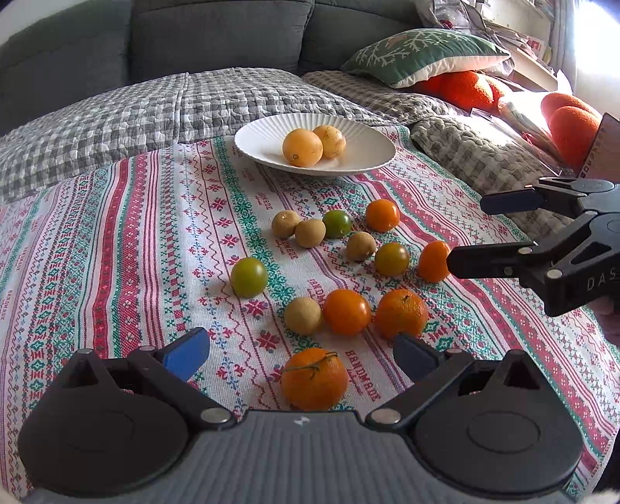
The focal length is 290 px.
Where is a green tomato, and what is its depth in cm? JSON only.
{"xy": [248, 275], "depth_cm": 20.4}
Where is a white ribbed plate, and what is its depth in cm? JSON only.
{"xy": [369, 149], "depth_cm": 37.0}
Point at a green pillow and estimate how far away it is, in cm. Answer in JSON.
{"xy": [401, 60], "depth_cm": 49.9}
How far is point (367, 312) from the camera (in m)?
0.19
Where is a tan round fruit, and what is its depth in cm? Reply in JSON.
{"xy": [302, 147], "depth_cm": 32.7}
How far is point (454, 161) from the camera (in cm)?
40.9
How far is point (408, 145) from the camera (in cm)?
45.0
